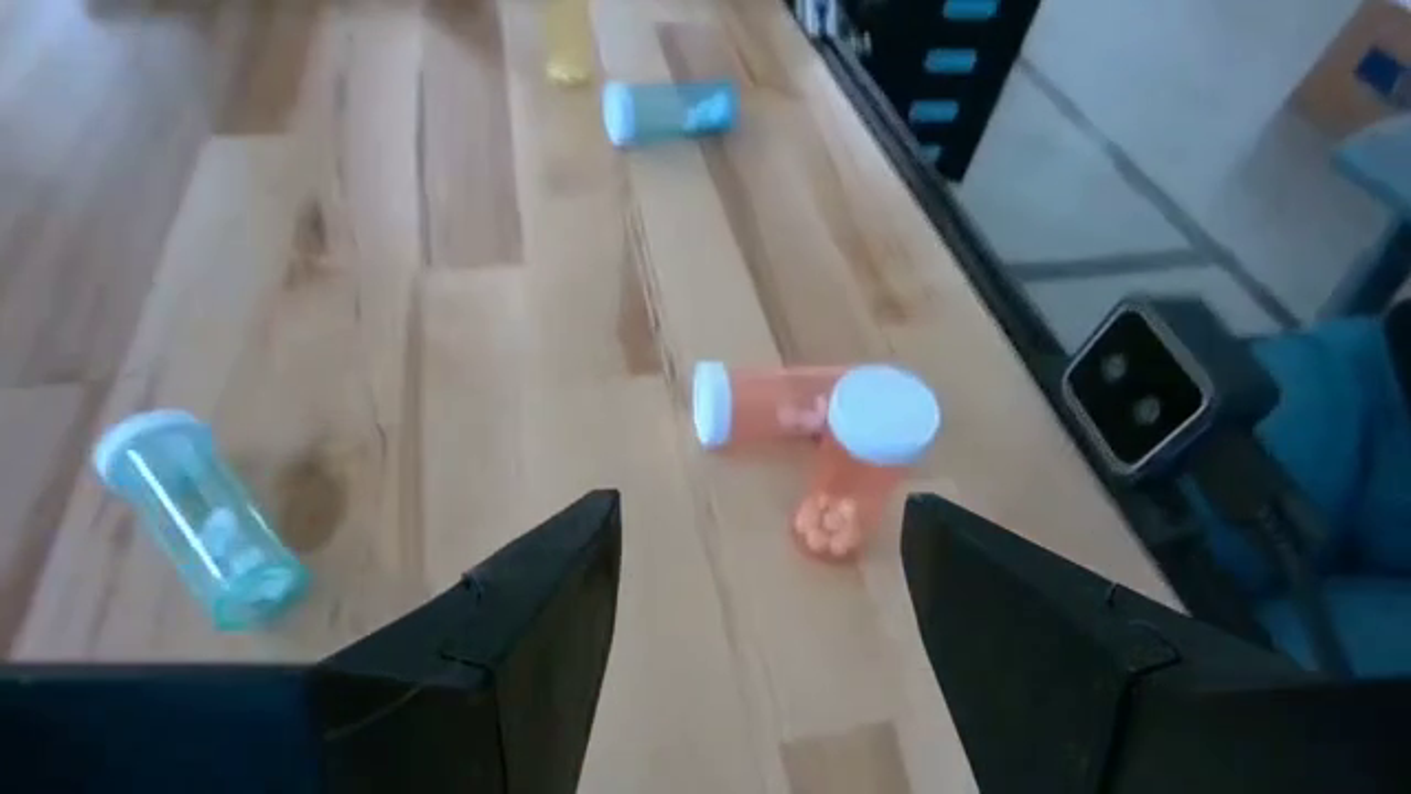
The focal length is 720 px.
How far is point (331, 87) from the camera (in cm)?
35.0
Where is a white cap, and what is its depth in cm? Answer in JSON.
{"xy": [713, 378], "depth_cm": 22.4}
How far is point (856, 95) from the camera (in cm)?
39.9
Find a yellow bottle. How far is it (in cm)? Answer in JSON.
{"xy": [576, 62], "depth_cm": 38.4}
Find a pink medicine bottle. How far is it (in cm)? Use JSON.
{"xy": [752, 404], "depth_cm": 22.8}
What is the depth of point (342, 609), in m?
0.19
